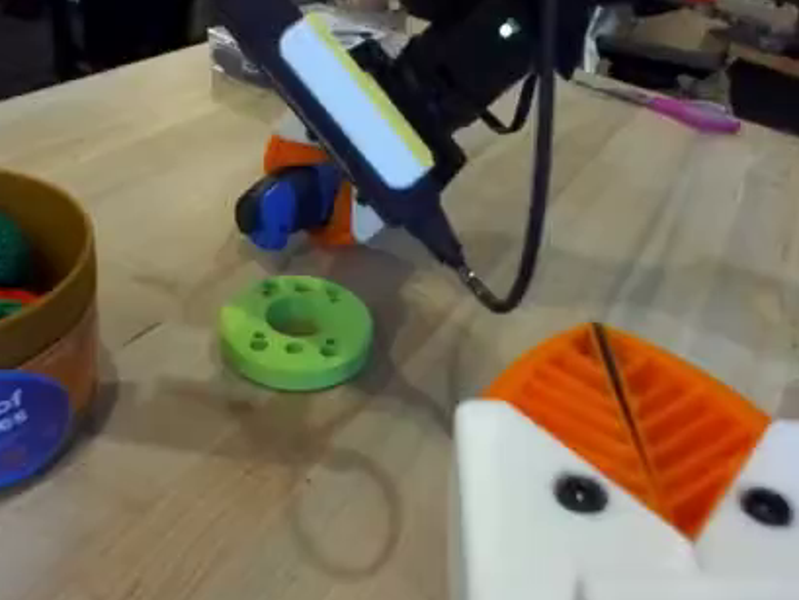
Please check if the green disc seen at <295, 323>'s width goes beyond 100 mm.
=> no
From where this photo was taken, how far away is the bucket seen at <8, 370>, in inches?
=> roughly 11 in
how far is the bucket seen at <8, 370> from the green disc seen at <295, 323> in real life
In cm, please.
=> roughly 18 cm
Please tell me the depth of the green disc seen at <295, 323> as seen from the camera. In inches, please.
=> roughly 17 in
